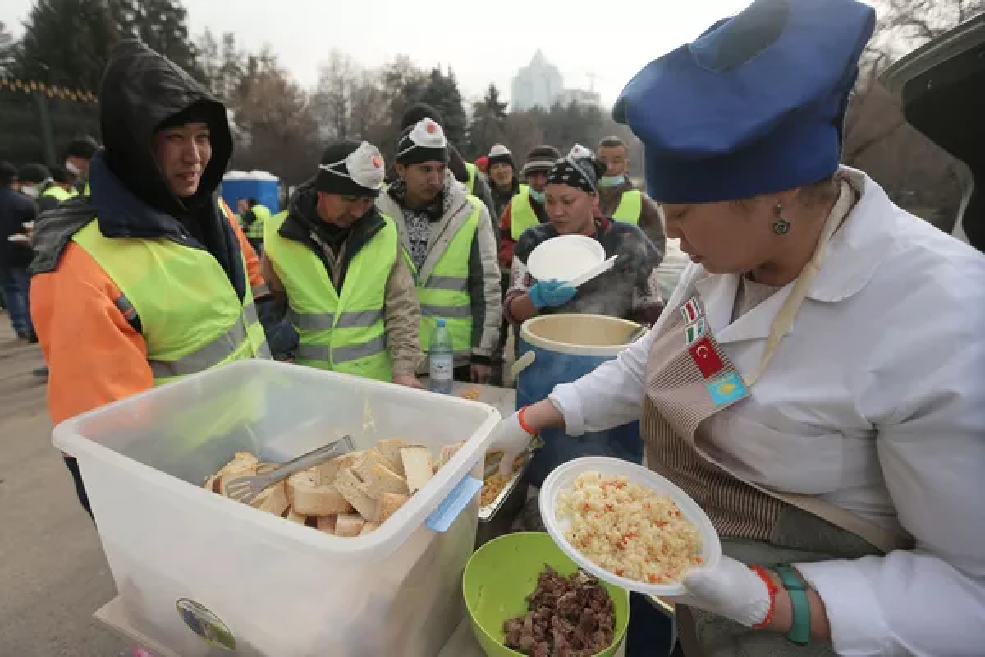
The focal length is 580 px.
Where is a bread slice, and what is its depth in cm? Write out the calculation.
Position in the image: (314, 496)
Endpoints: (288, 483), (352, 511)
Span in pixels = √((352 − 288)² + (511 − 483)²) = 70 px
Actual span ≈ 9.1 cm
Distance = focal length × actual span ÷ span in pixels = 580 × 9.1 ÷ 70 = 75.4 cm
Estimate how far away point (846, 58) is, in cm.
64.2
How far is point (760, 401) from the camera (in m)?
0.722
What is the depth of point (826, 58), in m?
0.636
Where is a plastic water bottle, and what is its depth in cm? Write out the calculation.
Position in the image: (442, 360)
Endpoints: (442, 317), (442, 393)
Span in pixels = 393 − 317 = 76 px
Actual span ≈ 19.7 cm
Distance = focal length × actual span ÷ span in pixels = 580 × 19.7 ÷ 76 = 150.3 cm
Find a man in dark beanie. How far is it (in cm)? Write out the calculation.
Position in the image: (143, 248)
Endpoints: (87, 508), (173, 64)
Span in pixels = √((173 − 87)² + (508 − 64)²) = 452 px
Actual span ≈ 80.8 cm
Distance = focal length × actual span ÷ span in pixels = 580 × 80.8 ÷ 452 = 103.7 cm
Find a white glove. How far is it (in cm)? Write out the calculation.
Position in the image: (728, 592)
Endpoints: (685, 582), (769, 601)
Span in pixels = √((769 − 685)² + (601 − 582)²) = 86 px
Actual span ≈ 9.9 cm
Distance = focal length × actual span ÷ span in pixels = 580 × 9.9 ÷ 86 = 66.8 cm
